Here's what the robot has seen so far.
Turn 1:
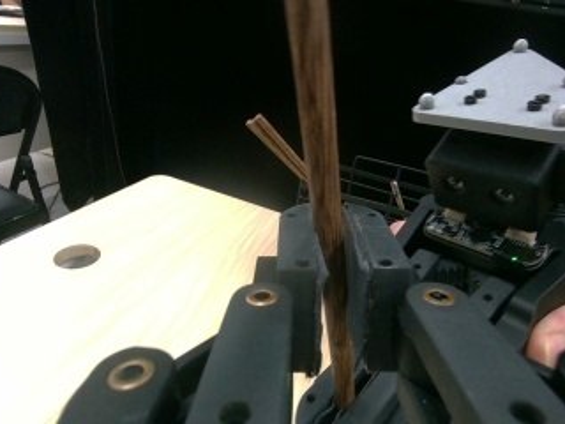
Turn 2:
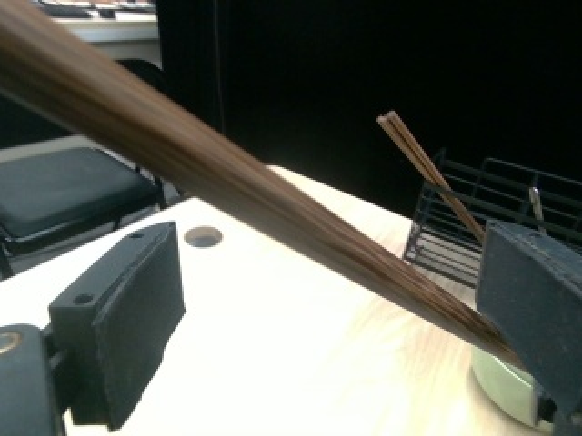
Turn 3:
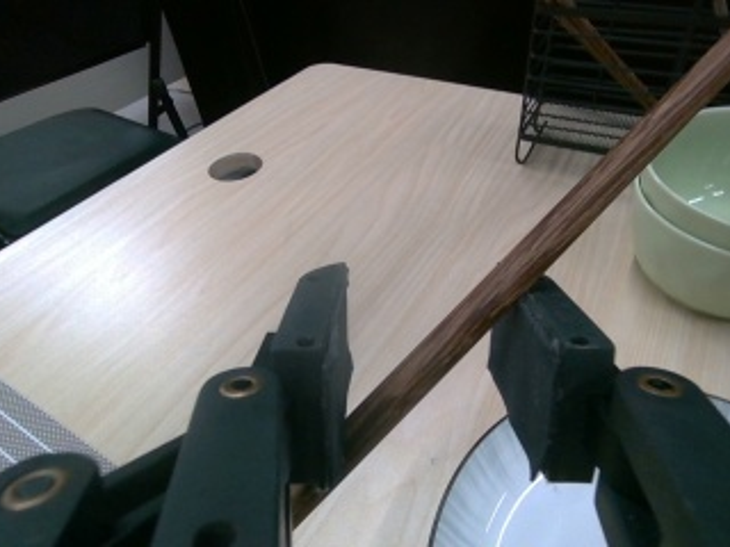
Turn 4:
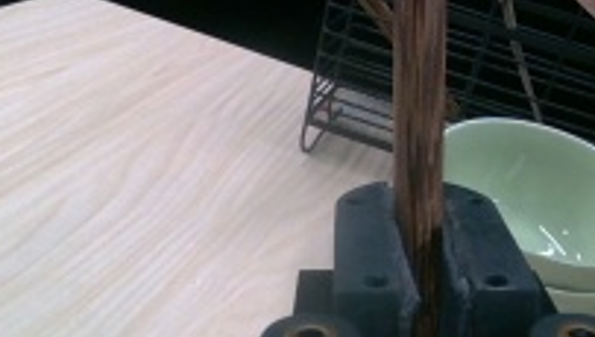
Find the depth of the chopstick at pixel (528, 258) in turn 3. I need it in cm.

8.8

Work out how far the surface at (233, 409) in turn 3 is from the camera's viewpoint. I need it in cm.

6.5

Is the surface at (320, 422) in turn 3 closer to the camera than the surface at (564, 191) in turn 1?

yes

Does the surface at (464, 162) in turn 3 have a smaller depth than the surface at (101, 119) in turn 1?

yes

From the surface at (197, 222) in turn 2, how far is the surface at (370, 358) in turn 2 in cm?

29.0

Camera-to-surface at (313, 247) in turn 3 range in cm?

36.3

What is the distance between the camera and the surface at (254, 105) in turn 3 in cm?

55.1

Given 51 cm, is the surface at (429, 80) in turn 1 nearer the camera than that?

no

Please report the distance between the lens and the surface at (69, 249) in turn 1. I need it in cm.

47.0

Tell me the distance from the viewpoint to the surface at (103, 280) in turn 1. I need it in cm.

43.1

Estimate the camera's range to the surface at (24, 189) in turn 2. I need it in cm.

97.2

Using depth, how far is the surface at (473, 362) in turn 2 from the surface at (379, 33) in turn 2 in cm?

95.1

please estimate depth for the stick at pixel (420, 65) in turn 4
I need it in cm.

9.2

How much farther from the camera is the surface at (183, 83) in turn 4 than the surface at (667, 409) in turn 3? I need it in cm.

45.9

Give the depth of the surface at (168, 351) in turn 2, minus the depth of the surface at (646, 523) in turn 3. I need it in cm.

29.3

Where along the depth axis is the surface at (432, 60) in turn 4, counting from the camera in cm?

9.2

